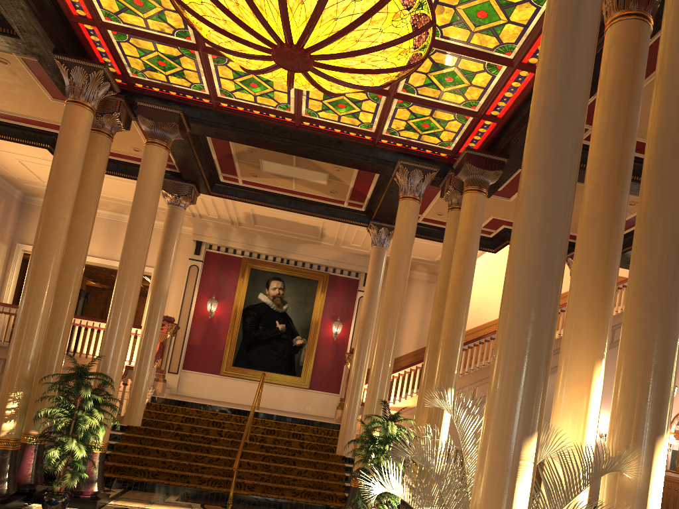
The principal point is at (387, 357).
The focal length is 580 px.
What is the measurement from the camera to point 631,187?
28.8 ft

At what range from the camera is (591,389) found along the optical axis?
429cm

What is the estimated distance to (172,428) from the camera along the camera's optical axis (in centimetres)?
1158

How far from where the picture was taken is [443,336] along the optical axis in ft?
27.3

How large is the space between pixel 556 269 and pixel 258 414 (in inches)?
402

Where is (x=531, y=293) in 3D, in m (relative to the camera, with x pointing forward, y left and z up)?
(3.38, -0.86, 0.37)

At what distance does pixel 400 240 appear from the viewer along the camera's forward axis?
9085 millimetres

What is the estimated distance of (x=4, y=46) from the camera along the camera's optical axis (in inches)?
296

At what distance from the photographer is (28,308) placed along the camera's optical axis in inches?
289

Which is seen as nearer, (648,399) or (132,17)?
(648,399)

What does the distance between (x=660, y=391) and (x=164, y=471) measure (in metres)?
8.84

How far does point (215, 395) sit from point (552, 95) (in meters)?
14.2

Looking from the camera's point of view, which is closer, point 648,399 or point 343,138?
point 648,399

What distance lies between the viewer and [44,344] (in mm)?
8128

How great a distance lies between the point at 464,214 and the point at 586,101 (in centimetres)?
493

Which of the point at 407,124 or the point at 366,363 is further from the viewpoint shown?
the point at 366,363

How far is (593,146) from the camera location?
15.0 ft

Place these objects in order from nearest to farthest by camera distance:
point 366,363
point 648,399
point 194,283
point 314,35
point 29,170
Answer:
1. point 648,399
2. point 314,35
3. point 366,363
4. point 29,170
5. point 194,283

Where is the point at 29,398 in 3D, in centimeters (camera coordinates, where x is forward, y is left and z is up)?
(746, 459, -54)

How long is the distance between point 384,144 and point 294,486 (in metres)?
6.23

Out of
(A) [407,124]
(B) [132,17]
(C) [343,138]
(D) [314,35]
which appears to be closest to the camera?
(D) [314,35]

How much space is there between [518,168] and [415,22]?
3.32m

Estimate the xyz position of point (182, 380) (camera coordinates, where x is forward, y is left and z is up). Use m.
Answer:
(16.15, 5.67, -0.64)
